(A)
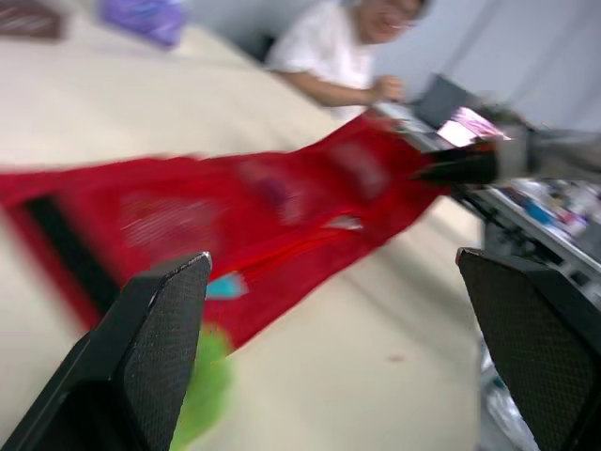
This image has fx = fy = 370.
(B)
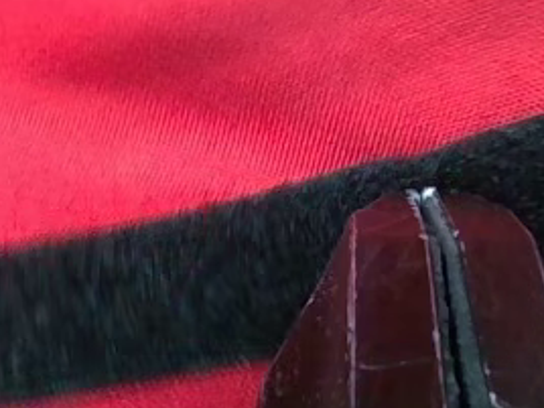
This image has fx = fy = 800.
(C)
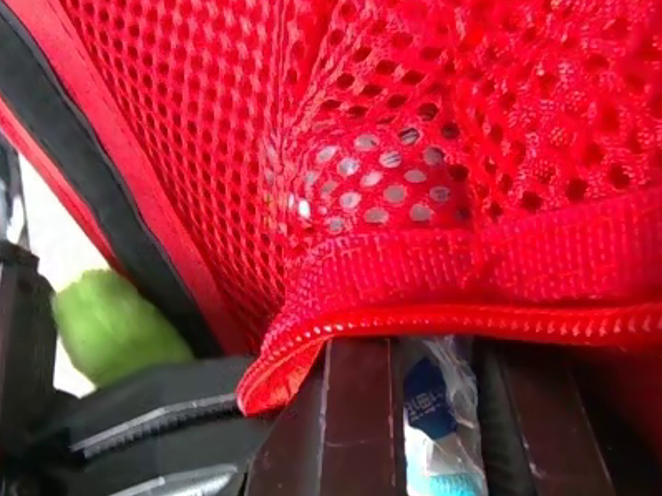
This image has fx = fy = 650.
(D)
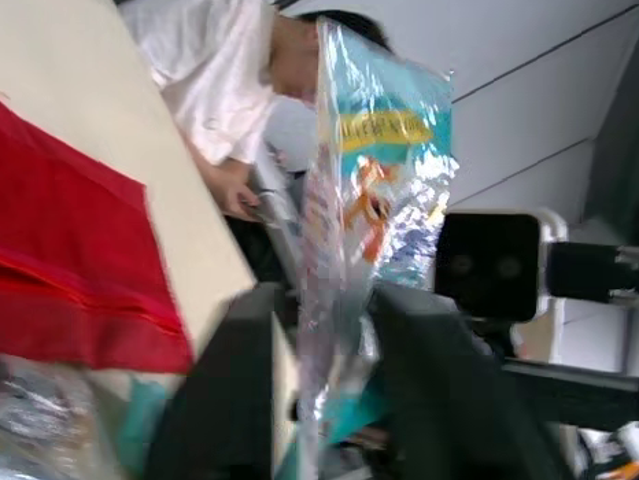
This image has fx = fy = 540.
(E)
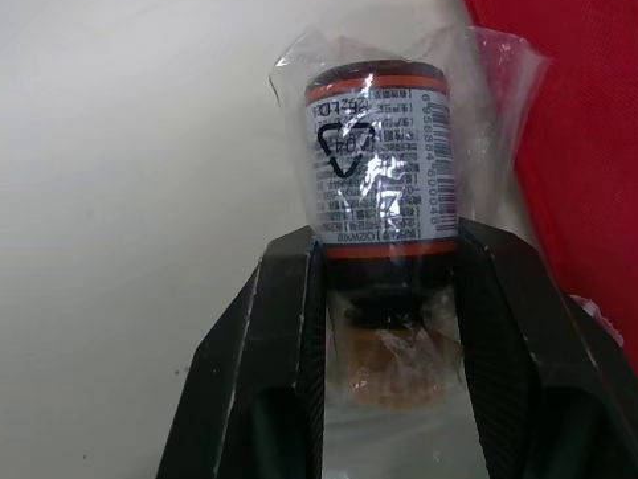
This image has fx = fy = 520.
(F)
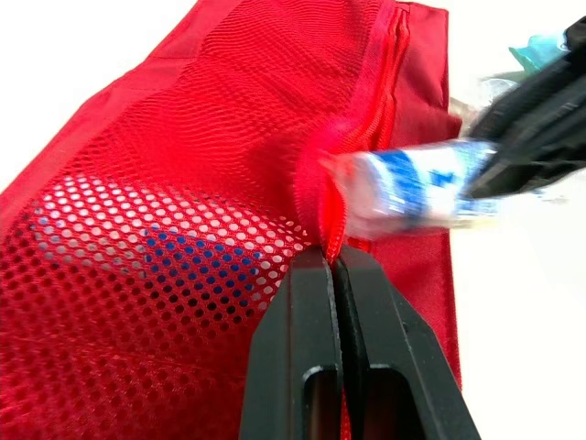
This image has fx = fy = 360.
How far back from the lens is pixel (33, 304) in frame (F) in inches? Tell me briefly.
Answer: Roughly 3.8 inches.
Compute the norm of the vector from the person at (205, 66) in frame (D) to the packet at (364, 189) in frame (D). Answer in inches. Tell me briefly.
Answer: roughly 38.1 inches
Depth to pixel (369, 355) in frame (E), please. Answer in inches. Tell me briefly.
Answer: Its depth is about 3.5 inches.
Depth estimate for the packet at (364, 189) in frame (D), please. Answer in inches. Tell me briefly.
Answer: The camera is 4.3 inches from the packet at (364, 189) in frame (D).
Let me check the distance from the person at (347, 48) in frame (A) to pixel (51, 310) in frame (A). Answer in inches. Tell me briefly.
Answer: About 45.2 inches apart.
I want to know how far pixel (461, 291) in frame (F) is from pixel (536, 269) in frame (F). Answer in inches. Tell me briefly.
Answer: Looks like 1.5 inches.
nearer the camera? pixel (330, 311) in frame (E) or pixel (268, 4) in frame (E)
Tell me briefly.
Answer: That would be pixel (330, 311) in frame (E).
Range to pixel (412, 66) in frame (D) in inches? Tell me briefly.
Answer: Its depth is about 4.9 inches.
